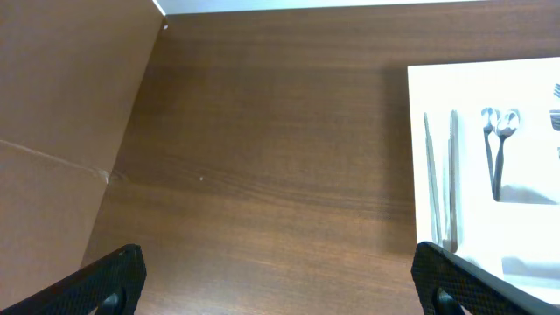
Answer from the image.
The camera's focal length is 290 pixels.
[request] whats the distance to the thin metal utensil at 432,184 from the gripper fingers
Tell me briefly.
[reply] roughly 16.5 in
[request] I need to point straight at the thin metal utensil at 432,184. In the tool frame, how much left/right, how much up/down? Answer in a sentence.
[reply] You'd move 9.3 in right and 6.2 in down.
